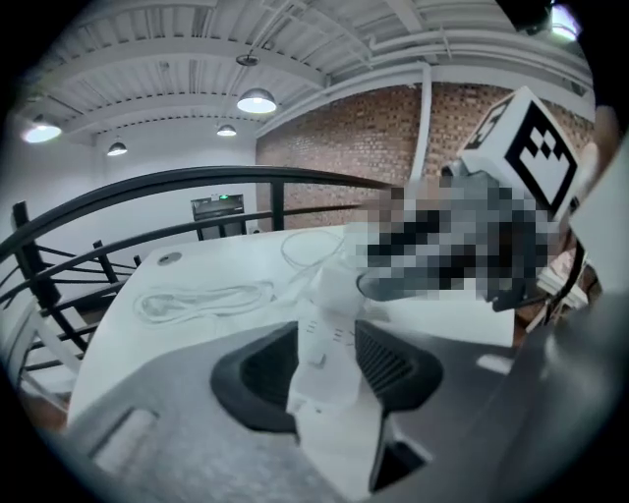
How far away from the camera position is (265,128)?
3.55 m

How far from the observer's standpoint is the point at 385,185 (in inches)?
52.82

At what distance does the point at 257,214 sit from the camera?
2.286ft

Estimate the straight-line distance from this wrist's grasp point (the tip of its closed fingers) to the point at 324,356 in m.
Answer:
0.06

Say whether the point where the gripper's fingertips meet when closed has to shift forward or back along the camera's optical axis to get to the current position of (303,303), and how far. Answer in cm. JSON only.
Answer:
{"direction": "forward", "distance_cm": 9.5}

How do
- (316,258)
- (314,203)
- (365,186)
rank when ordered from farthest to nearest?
1. (314,203)
2. (365,186)
3. (316,258)

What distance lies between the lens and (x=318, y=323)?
0.17 metres

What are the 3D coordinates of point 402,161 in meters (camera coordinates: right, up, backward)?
(0.993, 1.063, -1.501)

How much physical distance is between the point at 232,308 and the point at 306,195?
3.09m

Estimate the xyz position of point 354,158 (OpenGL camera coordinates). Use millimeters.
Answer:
(504, 1351, -1971)

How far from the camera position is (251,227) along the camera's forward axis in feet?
17.57

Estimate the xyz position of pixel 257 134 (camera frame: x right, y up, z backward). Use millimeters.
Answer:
(-2117, 3913, -4042)

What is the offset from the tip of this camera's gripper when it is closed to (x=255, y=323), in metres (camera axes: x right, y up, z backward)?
(-0.089, -0.040, -0.054)

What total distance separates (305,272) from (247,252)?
162mm

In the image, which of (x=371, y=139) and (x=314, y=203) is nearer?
(x=371, y=139)

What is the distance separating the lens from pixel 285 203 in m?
3.70

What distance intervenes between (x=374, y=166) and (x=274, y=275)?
2086 mm

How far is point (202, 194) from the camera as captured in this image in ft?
12.84

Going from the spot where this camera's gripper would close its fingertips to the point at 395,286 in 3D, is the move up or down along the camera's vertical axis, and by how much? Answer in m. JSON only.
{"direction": "up", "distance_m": 0.025}

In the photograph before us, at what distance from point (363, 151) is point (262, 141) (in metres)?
3.92

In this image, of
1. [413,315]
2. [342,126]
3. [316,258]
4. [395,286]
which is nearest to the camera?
[395,286]

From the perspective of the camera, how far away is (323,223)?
2.80 meters

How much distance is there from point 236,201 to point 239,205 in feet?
0.61

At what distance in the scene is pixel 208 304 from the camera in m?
0.17

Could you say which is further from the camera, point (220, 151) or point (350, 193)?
point (220, 151)

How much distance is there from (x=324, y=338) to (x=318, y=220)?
281.3 centimetres

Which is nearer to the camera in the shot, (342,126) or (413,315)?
(413,315)
